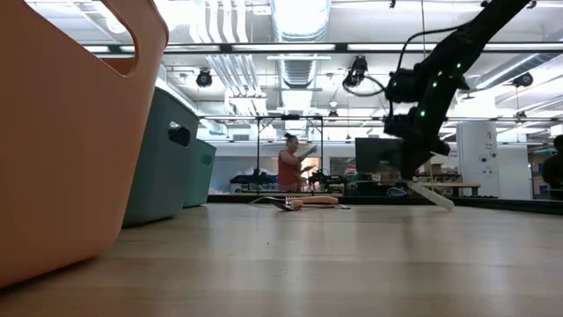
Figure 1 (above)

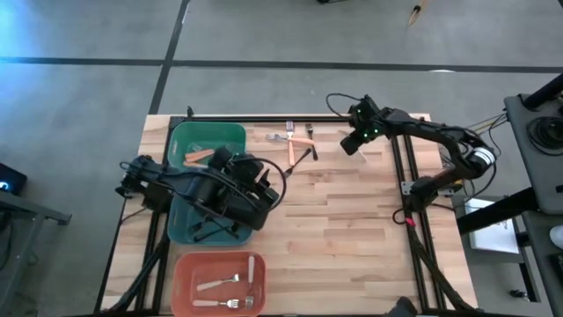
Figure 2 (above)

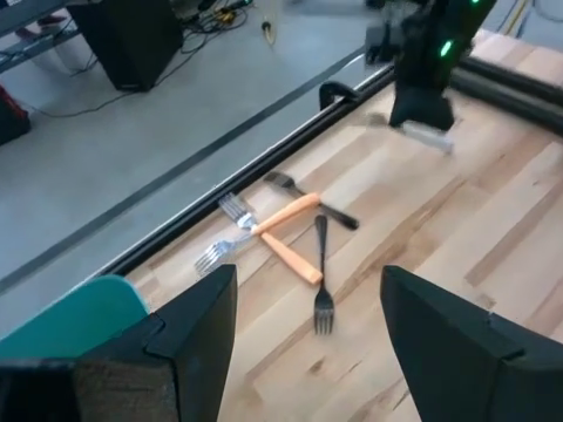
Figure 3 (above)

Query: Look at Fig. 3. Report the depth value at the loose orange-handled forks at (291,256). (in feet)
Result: 1.6 feet
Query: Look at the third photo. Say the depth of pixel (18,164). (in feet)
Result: 7.2 feet
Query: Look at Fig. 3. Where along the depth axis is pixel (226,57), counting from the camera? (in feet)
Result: 8.2 feet
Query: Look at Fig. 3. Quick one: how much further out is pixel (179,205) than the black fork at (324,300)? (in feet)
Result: 4.3 feet
